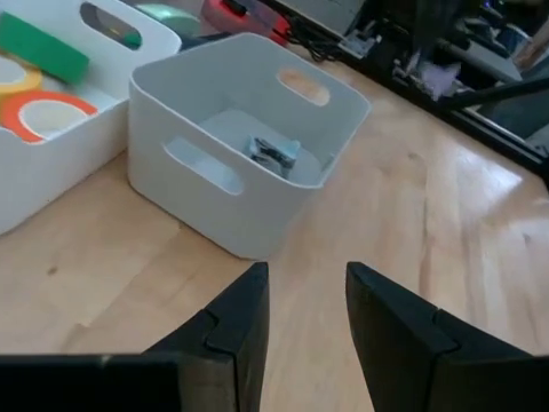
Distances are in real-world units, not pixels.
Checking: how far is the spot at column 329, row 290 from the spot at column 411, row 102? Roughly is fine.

About 52 cm.

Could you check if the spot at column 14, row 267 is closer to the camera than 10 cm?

No.

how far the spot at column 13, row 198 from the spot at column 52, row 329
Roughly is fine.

Around 7 cm, point to point.

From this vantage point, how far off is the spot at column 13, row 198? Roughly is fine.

20 cm or so.

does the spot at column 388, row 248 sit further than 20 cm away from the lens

Yes.

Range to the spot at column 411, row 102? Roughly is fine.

Around 67 cm.

